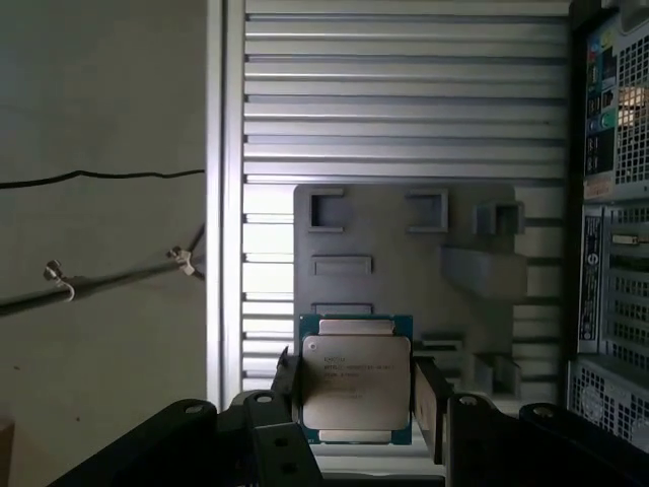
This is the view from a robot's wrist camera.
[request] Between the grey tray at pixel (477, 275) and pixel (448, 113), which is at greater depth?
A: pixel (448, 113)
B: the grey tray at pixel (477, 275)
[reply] A
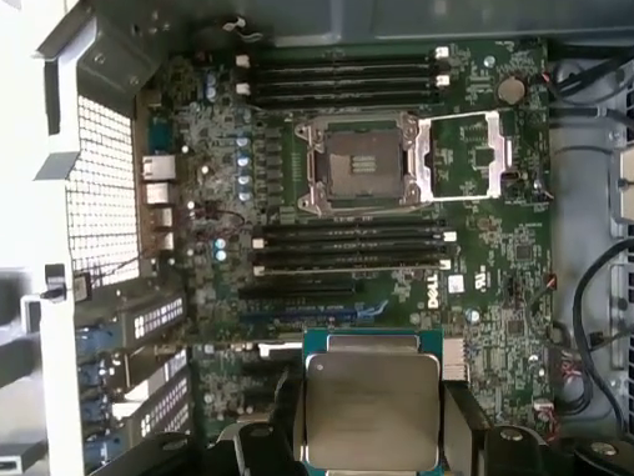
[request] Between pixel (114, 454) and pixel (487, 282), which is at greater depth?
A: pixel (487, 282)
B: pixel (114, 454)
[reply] A
